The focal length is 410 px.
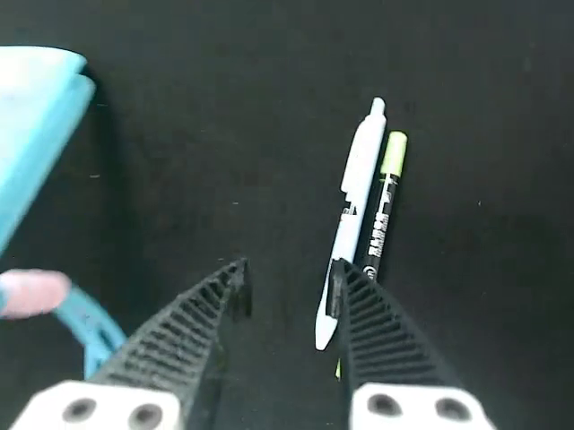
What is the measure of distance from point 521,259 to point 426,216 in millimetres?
57

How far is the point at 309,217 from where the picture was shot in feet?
0.78

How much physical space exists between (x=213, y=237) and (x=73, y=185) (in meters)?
0.09

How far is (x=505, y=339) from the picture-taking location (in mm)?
222

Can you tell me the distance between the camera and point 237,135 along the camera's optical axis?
0.25 metres

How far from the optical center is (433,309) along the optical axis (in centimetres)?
22.6

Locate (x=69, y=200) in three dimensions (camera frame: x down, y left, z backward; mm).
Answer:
(-6, 128, -245)

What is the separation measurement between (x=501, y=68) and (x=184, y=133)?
19.7cm

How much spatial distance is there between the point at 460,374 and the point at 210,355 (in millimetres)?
180

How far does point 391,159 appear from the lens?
23.6 centimetres

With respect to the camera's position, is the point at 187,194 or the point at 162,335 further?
the point at 187,194

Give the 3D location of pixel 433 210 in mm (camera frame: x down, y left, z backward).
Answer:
(0, -87, -235)

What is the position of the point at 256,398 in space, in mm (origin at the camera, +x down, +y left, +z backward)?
(103, 14, -223)

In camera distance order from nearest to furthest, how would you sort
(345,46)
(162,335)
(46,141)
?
(162,335) → (46,141) → (345,46)

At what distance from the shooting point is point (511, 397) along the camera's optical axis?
21.8cm

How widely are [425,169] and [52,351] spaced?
239mm

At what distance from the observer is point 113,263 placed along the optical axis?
0.24 metres

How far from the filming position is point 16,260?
241 mm

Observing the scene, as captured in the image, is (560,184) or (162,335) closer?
(162,335)

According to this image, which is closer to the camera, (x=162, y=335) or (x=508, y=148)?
(x=162, y=335)

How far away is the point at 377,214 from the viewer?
232 mm

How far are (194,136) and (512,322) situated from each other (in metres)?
0.21

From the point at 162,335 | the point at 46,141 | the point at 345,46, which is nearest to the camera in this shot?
the point at 162,335
